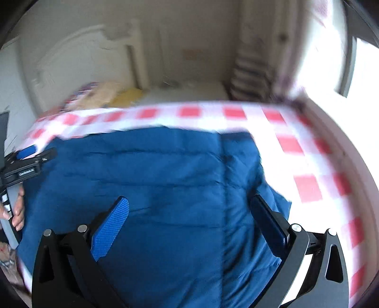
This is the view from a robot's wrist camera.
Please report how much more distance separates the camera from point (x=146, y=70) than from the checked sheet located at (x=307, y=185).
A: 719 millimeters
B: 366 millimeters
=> A
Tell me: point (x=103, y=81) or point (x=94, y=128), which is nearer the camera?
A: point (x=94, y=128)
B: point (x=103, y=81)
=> A
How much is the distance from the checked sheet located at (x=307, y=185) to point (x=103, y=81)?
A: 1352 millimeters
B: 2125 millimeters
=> A
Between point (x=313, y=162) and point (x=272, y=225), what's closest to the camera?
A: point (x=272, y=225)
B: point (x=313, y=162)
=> A
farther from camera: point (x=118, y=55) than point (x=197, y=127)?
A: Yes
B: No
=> A
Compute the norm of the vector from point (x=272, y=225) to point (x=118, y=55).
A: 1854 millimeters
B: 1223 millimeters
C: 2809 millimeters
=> B
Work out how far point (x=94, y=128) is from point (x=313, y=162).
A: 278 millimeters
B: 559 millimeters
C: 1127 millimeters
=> B
